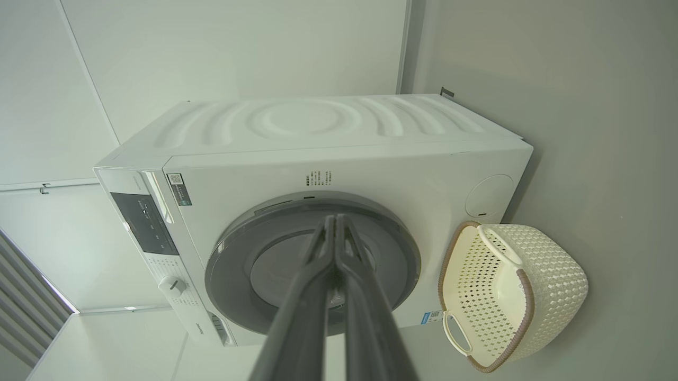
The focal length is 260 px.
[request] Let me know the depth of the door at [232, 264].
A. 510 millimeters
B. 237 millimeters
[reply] A
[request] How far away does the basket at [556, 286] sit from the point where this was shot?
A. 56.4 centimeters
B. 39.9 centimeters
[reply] B
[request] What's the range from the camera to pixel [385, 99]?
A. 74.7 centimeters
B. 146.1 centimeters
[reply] A
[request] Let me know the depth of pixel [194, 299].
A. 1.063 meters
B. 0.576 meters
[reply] B
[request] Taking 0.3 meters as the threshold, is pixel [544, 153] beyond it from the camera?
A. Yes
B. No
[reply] A
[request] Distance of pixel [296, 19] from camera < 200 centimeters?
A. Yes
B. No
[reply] A
